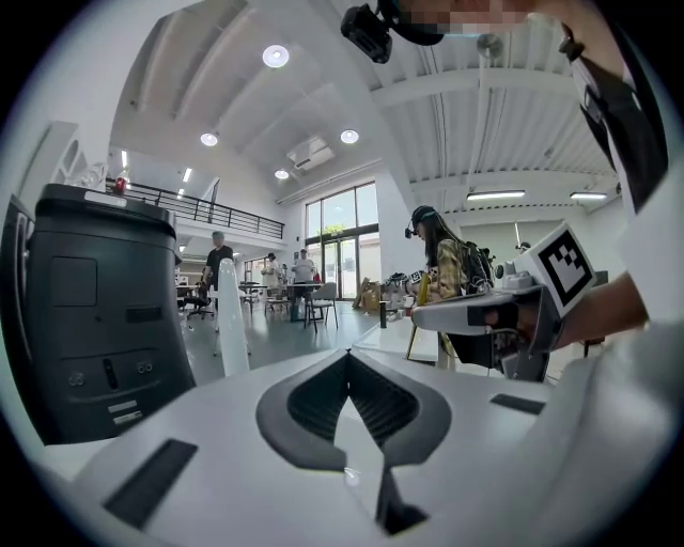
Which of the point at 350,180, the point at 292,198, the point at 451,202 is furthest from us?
the point at 292,198

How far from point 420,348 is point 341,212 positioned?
221.14 inches

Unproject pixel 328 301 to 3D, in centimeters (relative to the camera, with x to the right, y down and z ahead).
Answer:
(-30.8, 57.0, 295.4)

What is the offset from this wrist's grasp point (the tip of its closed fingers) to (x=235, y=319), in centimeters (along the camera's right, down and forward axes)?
(-9.7, -1.3, 0.4)

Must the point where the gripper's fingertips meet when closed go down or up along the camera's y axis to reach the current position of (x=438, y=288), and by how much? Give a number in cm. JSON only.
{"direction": "down", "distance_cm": 4.8}

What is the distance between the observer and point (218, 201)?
4118 mm

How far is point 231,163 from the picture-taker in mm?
4095

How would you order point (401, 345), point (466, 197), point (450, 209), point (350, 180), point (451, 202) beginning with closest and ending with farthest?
point (401, 345), point (466, 197), point (451, 202), point (450, 209), point (350, 180)

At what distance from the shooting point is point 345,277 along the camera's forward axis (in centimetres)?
560.9

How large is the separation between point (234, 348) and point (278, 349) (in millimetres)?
1952

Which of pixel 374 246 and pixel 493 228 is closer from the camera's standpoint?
pixel 493 228

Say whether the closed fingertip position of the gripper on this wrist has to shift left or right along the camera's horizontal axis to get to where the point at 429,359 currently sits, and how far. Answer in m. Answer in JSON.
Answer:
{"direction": "right", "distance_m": 0.347}

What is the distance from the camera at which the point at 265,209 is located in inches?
220.86

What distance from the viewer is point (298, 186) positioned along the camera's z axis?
5.713 meters

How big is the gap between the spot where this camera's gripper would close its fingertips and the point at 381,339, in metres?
0.815

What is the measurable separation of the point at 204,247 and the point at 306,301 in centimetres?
449.7

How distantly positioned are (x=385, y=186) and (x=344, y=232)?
2.041 metres

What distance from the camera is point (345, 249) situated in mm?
5619

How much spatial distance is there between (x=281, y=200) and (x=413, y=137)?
562.2 cm

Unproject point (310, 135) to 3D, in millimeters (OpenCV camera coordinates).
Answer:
(-1031, -4047, 3891)

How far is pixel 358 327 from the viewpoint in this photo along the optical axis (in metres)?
2.666

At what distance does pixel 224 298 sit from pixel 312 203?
6834 mm

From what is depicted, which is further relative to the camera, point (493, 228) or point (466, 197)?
point (493, 228)

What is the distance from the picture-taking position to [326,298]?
248.8 centimetres

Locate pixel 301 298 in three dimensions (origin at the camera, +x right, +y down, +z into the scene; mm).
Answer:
(-860, 545, 3117)

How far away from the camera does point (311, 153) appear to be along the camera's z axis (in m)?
4.229

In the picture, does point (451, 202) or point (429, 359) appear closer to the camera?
point (429, 359)
